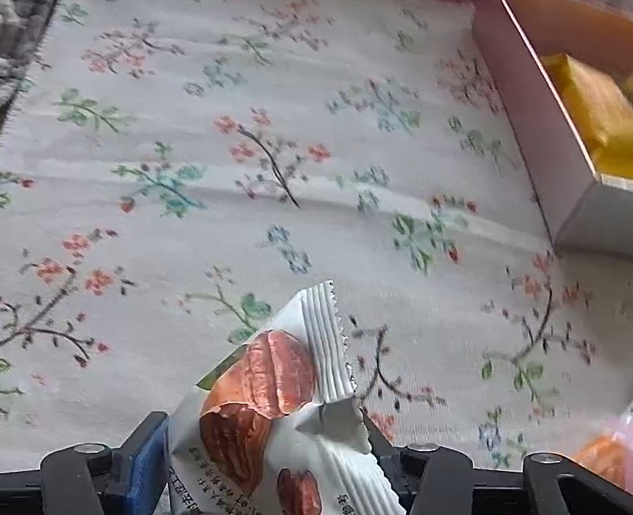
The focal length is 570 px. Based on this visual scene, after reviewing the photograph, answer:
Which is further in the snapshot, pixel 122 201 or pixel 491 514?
pixel 122 201

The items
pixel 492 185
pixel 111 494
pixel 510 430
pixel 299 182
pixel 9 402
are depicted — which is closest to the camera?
pixel 111 494

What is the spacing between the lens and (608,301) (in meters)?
0.25

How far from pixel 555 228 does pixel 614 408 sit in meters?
0.09

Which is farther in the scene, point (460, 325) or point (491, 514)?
point (460, 325)

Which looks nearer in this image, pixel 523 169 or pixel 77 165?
pixel 77 165

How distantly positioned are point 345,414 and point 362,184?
16.3 centimetres

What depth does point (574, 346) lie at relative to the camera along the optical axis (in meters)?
0.23

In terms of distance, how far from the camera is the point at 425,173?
0.27 meters

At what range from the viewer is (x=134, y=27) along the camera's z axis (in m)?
0.30

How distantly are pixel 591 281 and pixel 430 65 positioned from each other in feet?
0.53

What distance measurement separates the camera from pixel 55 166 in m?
0.23

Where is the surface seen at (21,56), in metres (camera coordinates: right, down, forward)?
(-0.148, -0.105, 0.250)

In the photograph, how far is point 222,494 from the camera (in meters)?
0.10

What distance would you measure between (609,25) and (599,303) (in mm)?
239

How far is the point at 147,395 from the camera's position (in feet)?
0.59

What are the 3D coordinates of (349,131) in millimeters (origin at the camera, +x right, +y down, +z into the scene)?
(17, -62, 277)

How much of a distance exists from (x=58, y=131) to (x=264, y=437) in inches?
7.89

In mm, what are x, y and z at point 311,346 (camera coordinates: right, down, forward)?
(-1, 19, 118)

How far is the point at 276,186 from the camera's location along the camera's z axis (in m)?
0.24

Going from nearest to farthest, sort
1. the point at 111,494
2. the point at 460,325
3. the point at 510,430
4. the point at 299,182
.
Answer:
the point at 111,494
the point at 510,430
the point at 460,325
the point at 299,182

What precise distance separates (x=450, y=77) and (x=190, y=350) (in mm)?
232

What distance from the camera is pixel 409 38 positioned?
343 millimetres
